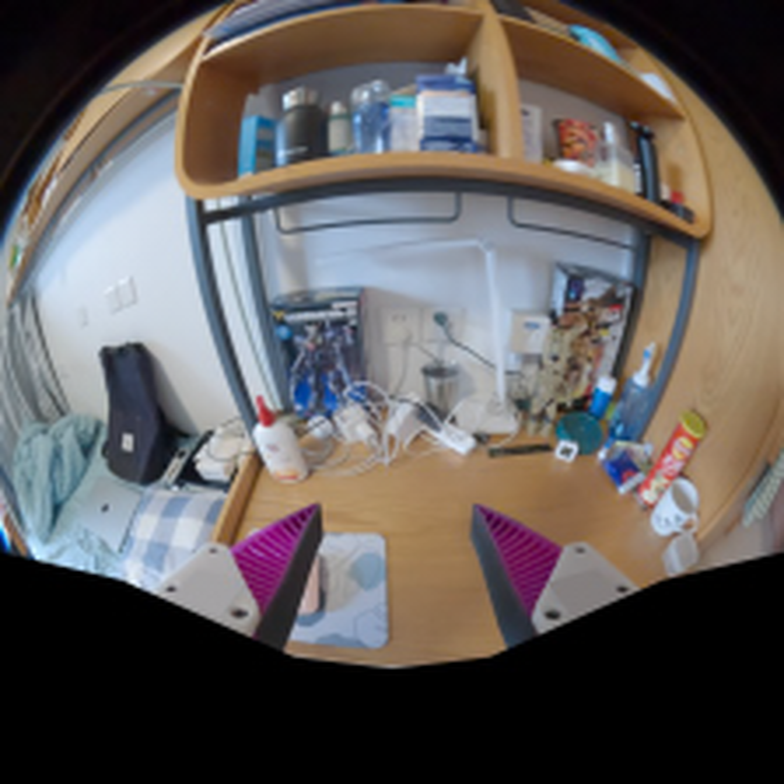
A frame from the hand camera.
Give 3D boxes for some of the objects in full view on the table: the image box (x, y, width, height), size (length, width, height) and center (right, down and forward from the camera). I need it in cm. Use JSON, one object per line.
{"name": "white bottle with red cap", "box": [252, 396, 56, 87], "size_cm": [9.2, 2.7, 17.8], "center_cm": [-21.7, 11.4, 55.5]}
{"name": "white power strip", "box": [430, 424, 46, 31], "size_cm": [8.6, 3.6, 4.8], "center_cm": [13.2, 10.7, 63.9]}

